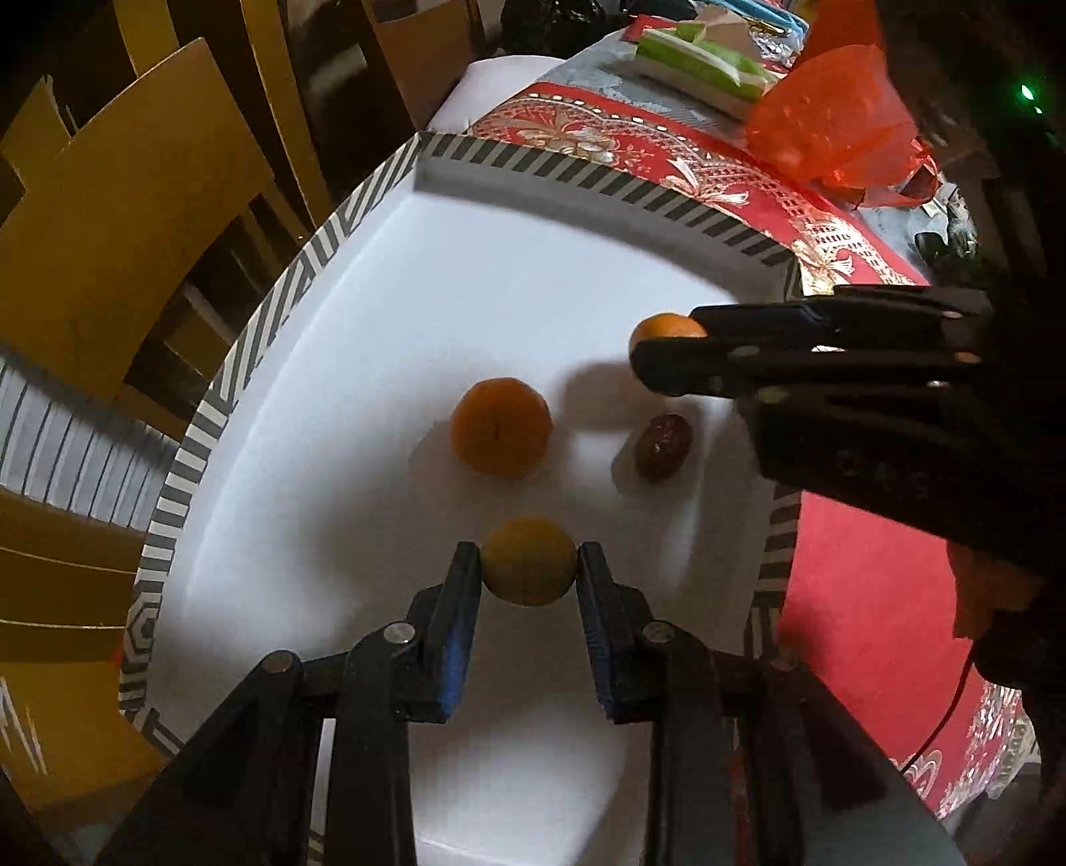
As far as I can tell, the orange @ (x=501, y=422) is 13.1 cm from the camera.
The orange @ (x=501, y=422) measures 3.3 cm across.
From the lens, the white tray @ (x=498, y=260) is about 18.8 cm away.
